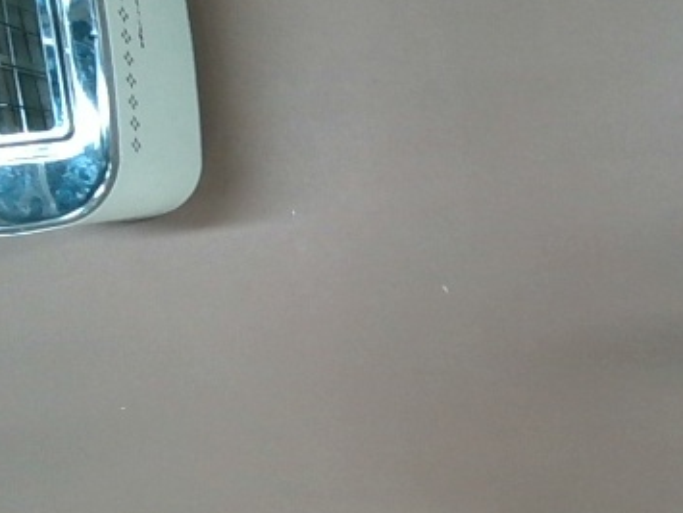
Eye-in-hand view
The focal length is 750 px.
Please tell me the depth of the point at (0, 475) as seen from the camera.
0.677 m
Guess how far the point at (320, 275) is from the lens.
0.620 m
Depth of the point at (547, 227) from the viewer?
0.588 m
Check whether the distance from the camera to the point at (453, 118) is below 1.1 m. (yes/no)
Yes
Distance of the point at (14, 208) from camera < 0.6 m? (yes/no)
Yes
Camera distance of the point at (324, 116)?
0.607 m
